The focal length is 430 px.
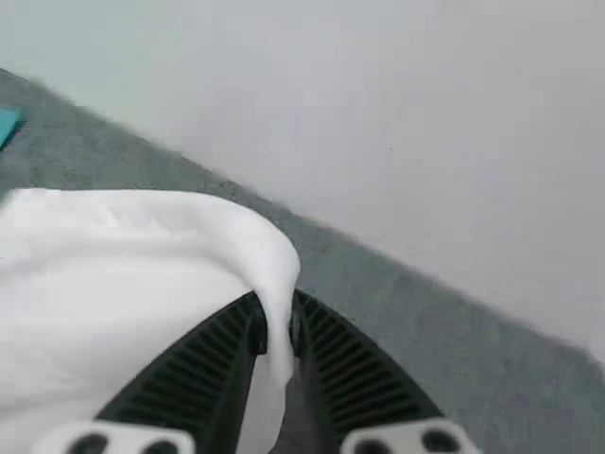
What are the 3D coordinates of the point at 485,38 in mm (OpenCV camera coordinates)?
(165, -163, 381)

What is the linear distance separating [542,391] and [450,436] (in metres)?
0.515

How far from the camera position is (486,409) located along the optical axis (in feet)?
1.471

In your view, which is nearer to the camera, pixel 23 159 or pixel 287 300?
pixel 287 300

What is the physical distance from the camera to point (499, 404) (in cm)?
45.8

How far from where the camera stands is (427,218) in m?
0.513

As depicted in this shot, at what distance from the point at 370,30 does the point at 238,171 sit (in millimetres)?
222

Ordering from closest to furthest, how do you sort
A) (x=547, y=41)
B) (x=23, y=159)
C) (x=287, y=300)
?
(x=287, y=300) < (x=547, y=41) < (x=23, y=159)

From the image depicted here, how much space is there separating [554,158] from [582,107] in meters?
0.055

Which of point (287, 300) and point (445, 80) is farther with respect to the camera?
point (445, 80)

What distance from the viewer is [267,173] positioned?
1.709 ft

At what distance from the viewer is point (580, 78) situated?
1.254 feet

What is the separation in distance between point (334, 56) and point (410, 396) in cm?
39.4

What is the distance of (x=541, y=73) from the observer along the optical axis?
0.389 m

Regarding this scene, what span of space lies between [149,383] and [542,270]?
21.11 inches

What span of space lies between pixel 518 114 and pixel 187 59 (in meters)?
0.340

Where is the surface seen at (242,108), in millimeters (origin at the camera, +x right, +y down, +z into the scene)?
(-62, -127, 475)

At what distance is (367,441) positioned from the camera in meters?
0.073

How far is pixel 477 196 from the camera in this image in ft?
1.572

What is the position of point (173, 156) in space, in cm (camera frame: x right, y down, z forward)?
(-15.5, -8.2, 53.2)

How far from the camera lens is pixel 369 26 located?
399mm

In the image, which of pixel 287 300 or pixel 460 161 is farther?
pixel 460 161

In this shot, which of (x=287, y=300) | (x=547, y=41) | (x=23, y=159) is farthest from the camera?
(x=23, y=159)
